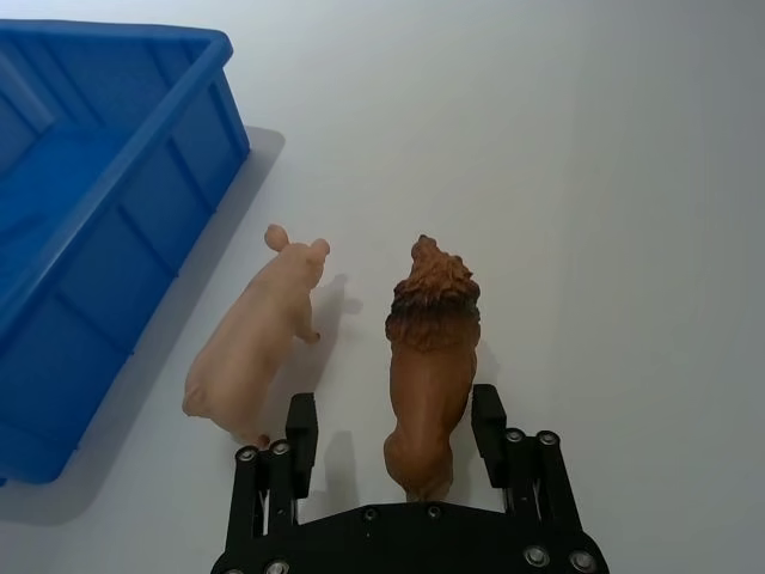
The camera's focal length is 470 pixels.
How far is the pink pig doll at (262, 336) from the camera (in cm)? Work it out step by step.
Real size ≈ 8.1 cm
Edges: (219, 425), (307, 244)
Apparent size = √((307 - 219)² + (425 - 244)²) = 201 px
Depth = focal length · real size / apparent size = 470 · 8.1 / 201 = 18.9 cm
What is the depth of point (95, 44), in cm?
27.2
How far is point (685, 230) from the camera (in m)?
0.239
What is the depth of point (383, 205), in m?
0.270
